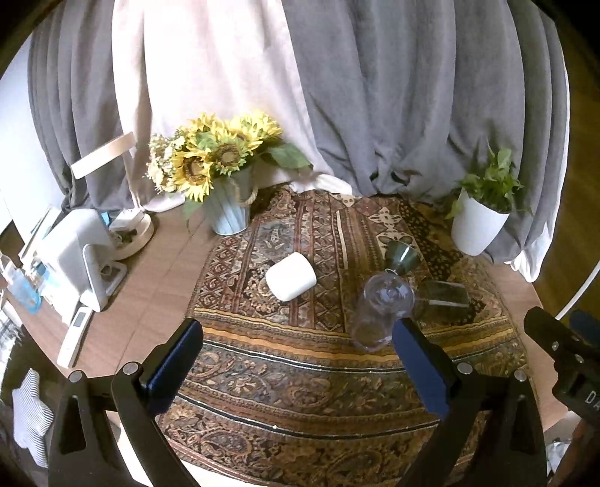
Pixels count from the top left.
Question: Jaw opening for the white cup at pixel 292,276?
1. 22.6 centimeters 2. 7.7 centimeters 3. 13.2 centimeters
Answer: 2.

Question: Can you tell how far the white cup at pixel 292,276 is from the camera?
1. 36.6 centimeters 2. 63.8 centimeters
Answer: 1.

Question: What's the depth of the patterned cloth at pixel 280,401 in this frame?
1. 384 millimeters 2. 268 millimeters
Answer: 2.

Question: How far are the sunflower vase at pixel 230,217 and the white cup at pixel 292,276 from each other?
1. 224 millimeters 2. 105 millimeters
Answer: 1.

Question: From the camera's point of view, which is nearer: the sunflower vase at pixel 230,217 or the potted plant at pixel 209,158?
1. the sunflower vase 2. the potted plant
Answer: 2.

